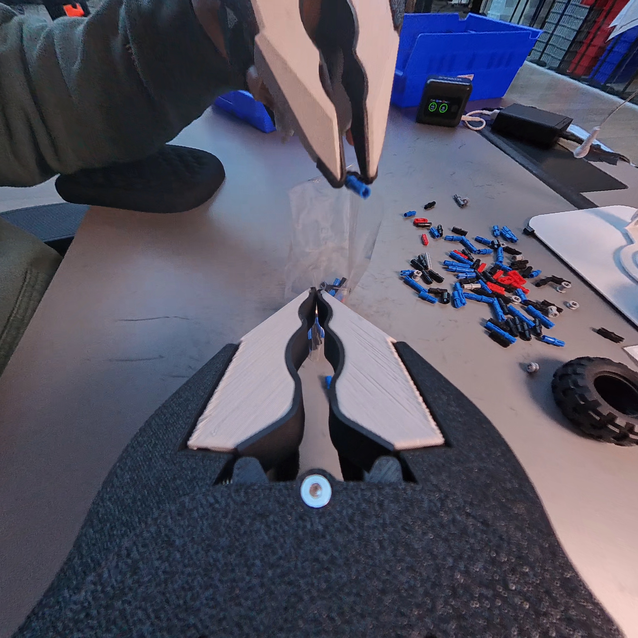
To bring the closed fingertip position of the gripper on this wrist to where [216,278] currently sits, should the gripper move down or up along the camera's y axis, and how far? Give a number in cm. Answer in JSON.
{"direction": "up", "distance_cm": 2.3}

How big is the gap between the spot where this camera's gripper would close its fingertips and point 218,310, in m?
0.111

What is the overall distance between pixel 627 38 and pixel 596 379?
526.3cm

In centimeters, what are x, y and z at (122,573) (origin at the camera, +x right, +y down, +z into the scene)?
(-3.1, 4.0, 4.2)

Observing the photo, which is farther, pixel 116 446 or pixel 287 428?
pixel 116 446

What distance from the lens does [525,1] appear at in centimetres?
371.8

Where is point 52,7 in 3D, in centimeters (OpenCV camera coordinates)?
(-285.2, -333.6, 286.6)

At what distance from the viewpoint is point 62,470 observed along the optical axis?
153 mm

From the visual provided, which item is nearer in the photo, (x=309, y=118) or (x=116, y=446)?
(x=309, y=118)

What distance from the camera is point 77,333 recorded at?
8.12 inches

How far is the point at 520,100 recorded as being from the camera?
2.775 metres

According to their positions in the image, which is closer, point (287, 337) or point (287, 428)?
point (287, 428)

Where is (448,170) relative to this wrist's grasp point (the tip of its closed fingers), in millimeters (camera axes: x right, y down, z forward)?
(185, -197, 230)

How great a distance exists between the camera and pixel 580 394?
16.7 centimetres

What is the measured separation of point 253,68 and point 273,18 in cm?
7.4

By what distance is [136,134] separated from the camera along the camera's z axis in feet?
0.872

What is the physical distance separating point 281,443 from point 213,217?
0.294m

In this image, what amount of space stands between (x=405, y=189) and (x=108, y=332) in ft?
1.176

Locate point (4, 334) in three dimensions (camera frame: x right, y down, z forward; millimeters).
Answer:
(-230, 11, 196)

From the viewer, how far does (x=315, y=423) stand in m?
0.174

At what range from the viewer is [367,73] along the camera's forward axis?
0.117 metres

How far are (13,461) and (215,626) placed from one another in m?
0.205

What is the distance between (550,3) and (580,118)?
2526 mm

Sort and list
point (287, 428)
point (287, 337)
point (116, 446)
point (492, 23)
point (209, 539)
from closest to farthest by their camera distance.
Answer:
point (209, 539) → point (287, 428) → point (287, 337) → point (116, 446) → point (492, 23)

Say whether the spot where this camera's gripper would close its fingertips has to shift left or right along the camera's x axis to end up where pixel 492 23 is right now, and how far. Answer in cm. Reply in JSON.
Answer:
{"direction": "right", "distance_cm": 37.1}

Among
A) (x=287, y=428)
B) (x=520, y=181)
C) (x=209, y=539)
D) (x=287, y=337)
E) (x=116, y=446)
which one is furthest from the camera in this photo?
(x=520, y=181)

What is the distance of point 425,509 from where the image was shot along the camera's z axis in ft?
0.161
